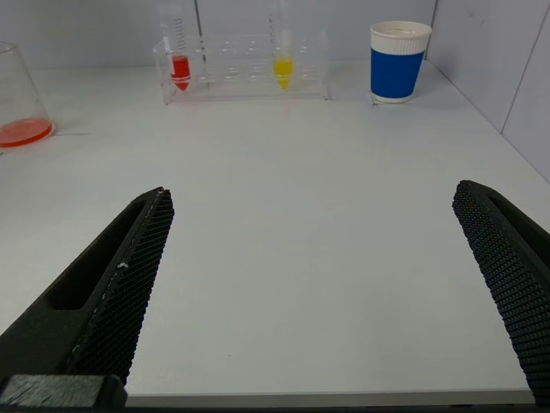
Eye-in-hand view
The camera sees point column 138, row 209 at a depth of 11.2 cm.
The camera sees point column 424, row 67 at a depth of 62.4 cm.
The camera sees point column 279, row 254 at a depth of 29.7 cm.
